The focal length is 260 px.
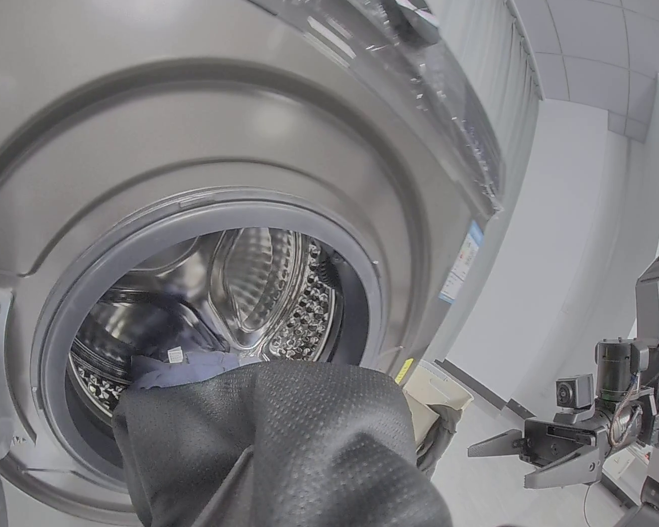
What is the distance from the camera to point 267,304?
558 mm

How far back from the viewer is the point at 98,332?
13.38 inches

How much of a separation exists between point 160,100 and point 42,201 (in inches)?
3.00

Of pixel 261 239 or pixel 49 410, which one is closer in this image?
pixel 49 410

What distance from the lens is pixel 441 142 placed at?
231 mm

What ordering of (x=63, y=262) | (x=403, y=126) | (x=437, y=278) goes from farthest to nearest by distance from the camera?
1. (x=437, y=278)
2. (x=403, y=126)
3. (x=63, y=262)

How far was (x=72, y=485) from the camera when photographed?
0.101 meters

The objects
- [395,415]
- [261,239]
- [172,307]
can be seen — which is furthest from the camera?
[261,239]

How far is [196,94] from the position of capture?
113 millimetres

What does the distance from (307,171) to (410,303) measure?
0.203 metres

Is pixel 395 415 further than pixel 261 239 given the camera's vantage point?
No

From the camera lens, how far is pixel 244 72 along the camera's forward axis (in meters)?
0.119

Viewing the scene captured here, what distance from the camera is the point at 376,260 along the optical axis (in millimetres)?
237

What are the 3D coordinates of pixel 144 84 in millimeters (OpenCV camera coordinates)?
(-80, -90, 93)

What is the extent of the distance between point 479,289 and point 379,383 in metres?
2.453

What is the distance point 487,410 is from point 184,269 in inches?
91.65

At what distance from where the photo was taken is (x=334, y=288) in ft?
0.964

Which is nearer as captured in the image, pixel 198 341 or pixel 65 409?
pixel 65 409

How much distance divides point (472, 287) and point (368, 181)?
7.282 ft

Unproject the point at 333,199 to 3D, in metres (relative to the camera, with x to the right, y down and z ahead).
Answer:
(0.003, -0.046, 0.191)

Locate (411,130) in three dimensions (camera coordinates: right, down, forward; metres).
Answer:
(0.067, -0.106, 0.201)

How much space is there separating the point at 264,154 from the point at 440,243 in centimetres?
21.6

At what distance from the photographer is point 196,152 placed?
124 mm
